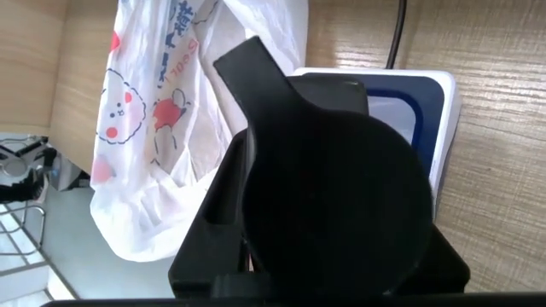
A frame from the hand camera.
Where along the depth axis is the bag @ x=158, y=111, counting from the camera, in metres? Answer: Roughly 0.324m from the viewpoint.
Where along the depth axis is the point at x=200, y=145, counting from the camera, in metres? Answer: Roughly 0.304m from the viewpoint.
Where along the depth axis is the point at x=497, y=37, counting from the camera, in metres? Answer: Roughly 0.171m from the viewpoint.
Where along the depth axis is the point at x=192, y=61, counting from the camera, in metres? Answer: Roughly 0.322m from the viewpoint.
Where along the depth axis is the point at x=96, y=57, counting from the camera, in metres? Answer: Roughly 0.461m from the viewpoint.
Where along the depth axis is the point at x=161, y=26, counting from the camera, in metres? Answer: Roughly 0.298m from the viewpoint.
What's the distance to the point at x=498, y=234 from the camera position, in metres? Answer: The camera is 0.163m from the point at x=498, y=234.
